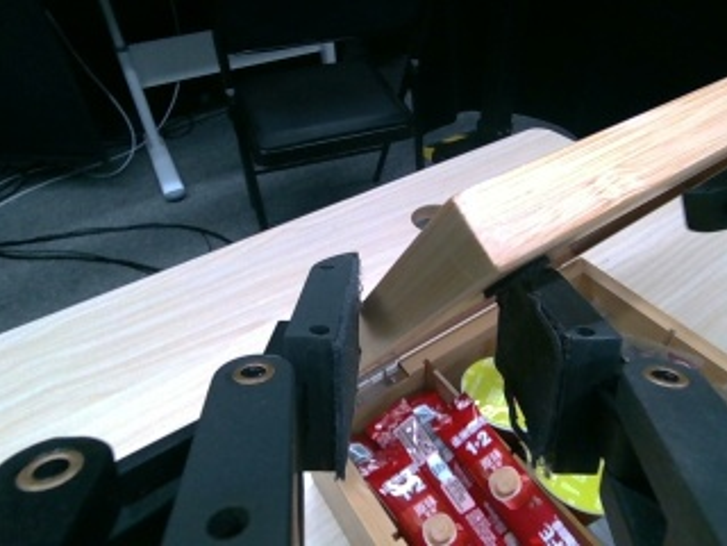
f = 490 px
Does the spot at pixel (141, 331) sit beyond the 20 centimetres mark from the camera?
Yep.

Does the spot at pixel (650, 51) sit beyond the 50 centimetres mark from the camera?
Yep.

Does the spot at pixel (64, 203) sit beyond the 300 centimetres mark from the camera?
Nope.

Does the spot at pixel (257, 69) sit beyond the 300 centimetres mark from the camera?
Nope.

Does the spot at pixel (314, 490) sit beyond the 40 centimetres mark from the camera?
Nope.

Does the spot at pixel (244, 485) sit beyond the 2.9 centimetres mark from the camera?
Yep.

